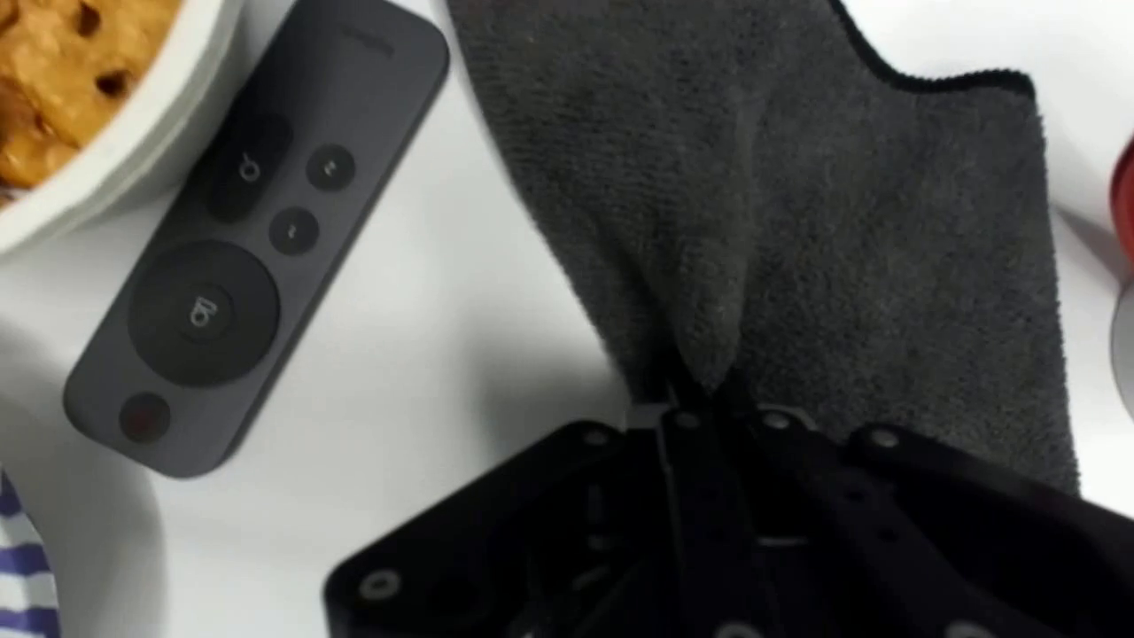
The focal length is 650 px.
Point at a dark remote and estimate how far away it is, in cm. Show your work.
Pixel: (258, 231)
Edge pixels: (183, 187), (336, 274)
Size in the image = √((336 - 183)² + (274 - 187)²) = 176 px
Actual size ≈ 4.7 cm
Distance from the camera = focal length × actual size / size in the image = 650 × 4.7 / 176 = 17.4 cm
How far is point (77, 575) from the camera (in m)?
0.170
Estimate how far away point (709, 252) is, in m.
0.155
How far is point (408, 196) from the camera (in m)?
0.180
